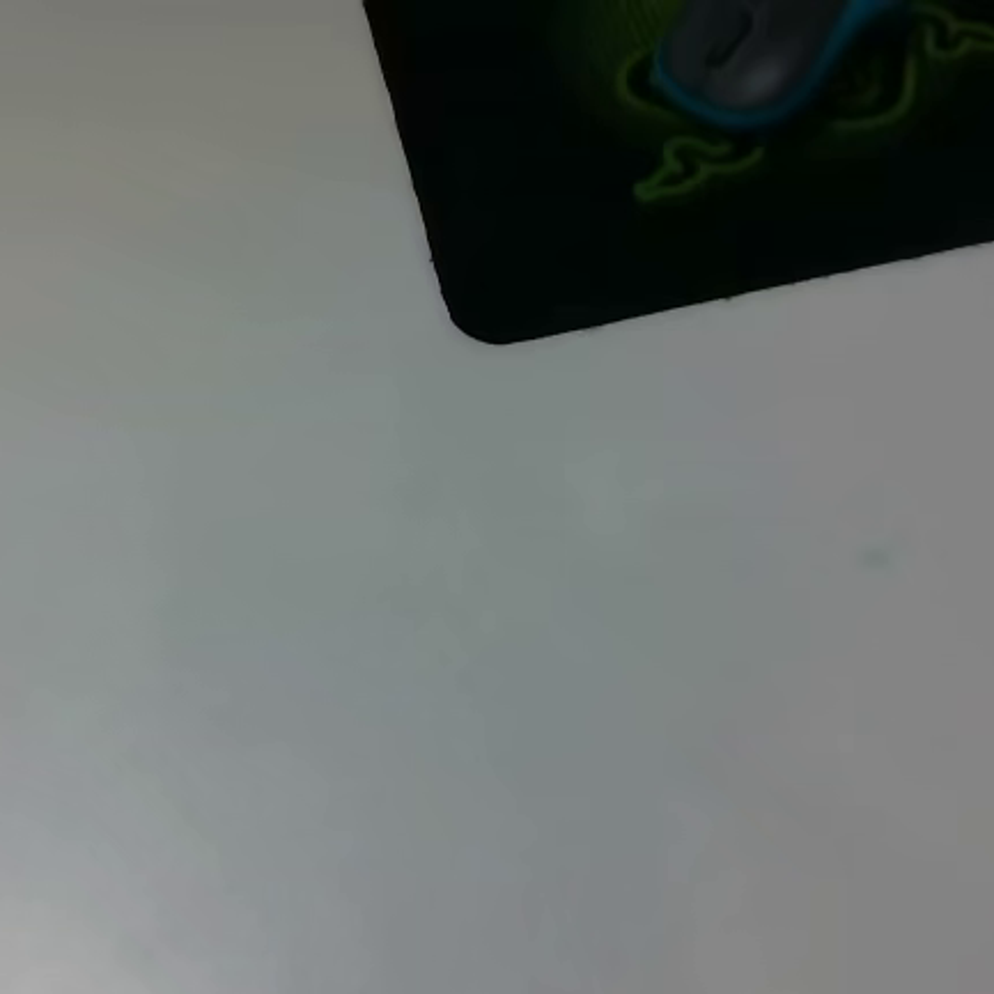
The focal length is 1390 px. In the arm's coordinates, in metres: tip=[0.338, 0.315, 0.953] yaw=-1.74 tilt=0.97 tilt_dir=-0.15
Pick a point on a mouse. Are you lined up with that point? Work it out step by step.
Mouse: pixel (740, 63)
Going straight down, the gripper lands: below the picture
Offset right in the picture ~ 0.117 m
Offset up in the picture ~ 0.355 m
Picture right, in the arm's axes = (cos(yaw), sin(yaw)) = (cos(-1.74), sin(-1.74)) = (-0.168, -0.986)
Picture up, in the arm's axes = (-sin(yaw), cos(yaw)) = (0.986, -0.168)
Move = offset right * picture right + offset up * picture up = 0.117 * (-0.168, -0.986) + 0.355 * (0.986, -0.168) = (0.330, -0.175) m
New position = tip + move = (0.338, 0.315) + (0.330, -0.175) = (0.668, 0.140) m
Length of the move = sqrt(0.330**2 + (-0.175)**2) = 0.374 m
Lined up (within 0.02 m)? 0.374 >= 0.02, so no
